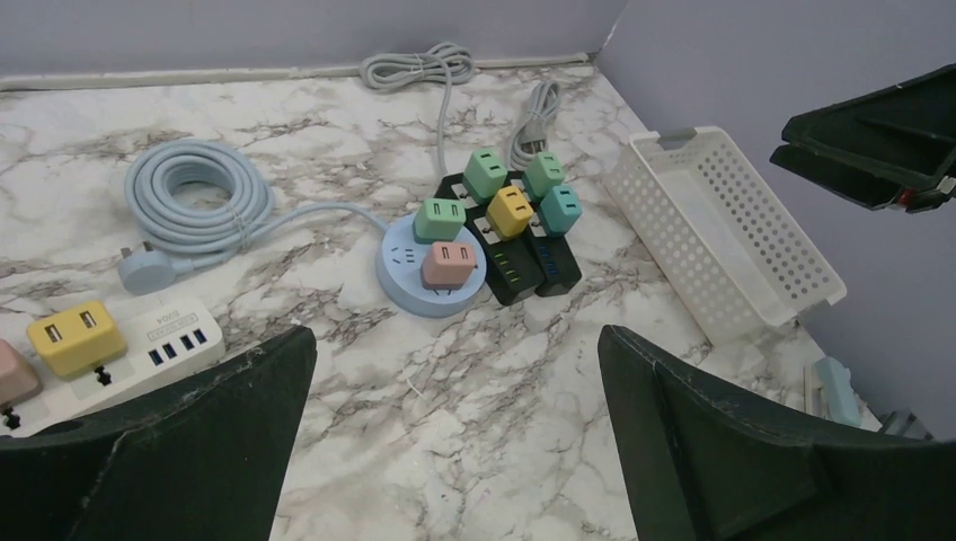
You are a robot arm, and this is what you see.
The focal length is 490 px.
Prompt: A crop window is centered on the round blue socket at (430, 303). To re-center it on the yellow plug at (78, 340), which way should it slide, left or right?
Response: left

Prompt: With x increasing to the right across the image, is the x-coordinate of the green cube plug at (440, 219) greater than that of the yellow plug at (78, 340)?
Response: yes

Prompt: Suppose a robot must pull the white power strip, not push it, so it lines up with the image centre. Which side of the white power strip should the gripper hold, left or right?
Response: right

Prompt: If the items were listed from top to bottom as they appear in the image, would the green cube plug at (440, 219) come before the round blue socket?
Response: yes

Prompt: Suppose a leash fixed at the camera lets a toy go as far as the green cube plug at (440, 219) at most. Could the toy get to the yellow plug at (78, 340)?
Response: yes

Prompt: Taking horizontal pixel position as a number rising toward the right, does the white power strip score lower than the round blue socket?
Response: yes

